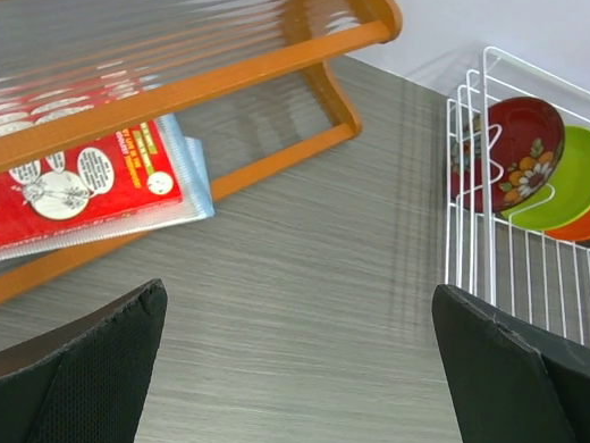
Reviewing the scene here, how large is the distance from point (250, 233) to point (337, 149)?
16.6cm

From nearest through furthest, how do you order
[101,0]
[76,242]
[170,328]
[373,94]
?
[76,242] < [170,328] < [101,0] < [373,94]

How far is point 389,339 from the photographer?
0.504 metres

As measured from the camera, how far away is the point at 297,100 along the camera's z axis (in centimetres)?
56.9

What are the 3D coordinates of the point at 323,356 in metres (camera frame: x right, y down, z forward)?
(0.031, 0.144, 0.472)

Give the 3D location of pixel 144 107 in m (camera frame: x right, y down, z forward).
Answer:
(-0.109, -0.082, 0.328)

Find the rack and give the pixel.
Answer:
(465,243)

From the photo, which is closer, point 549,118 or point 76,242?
point 76,242

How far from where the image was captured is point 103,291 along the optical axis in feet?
1.383

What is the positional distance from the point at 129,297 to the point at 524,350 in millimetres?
101

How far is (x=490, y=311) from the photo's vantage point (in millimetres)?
110

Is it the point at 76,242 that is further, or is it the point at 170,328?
the point at 170,328

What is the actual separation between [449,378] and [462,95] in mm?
615

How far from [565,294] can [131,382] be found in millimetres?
664

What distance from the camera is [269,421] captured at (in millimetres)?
431

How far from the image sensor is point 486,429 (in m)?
0.103

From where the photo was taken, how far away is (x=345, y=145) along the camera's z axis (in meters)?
0.573

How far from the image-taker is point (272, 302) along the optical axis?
473 mm
